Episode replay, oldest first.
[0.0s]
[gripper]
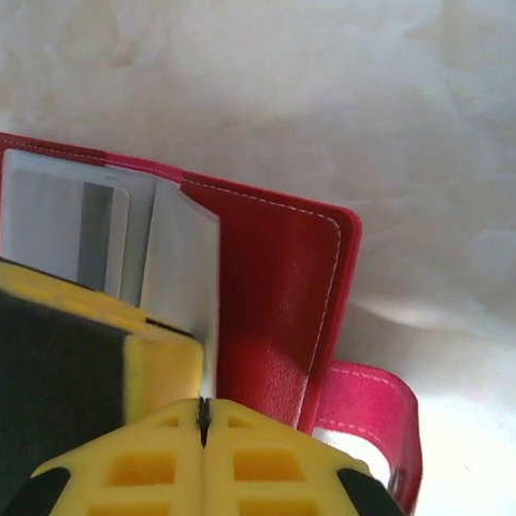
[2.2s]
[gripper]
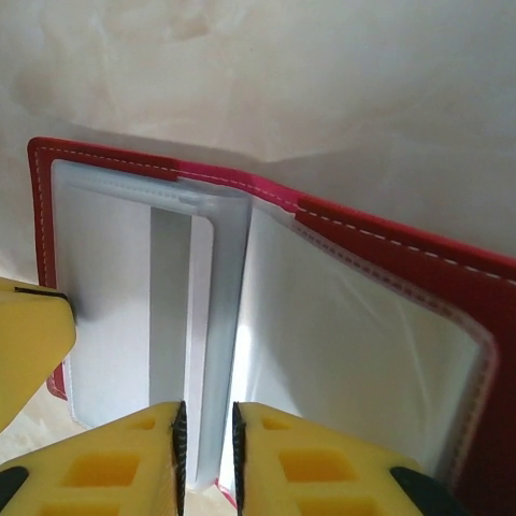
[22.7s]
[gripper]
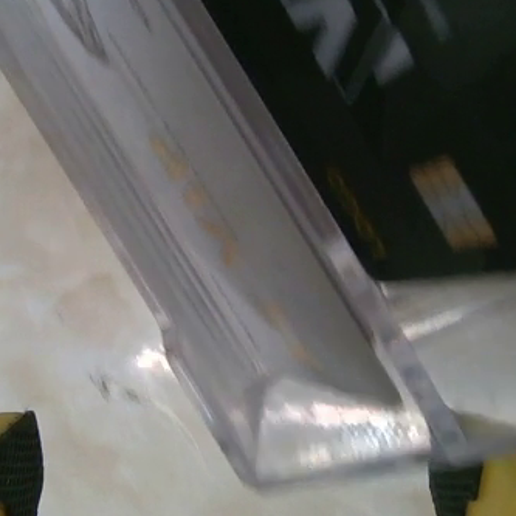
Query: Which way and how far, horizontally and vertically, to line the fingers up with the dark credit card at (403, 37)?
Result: About 17 millimeters to the right and 61 millimeters up.
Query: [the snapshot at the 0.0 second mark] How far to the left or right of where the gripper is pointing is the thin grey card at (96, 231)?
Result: 41 millimeters to the left to line up with the thin grey card at (96, 231).
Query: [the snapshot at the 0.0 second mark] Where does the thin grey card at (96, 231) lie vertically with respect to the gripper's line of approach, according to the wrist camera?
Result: Move 13 millimeters up.
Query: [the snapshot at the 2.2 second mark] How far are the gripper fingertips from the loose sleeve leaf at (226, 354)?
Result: About 25 millimeters from the loose sleeve leaf at (226, 354).
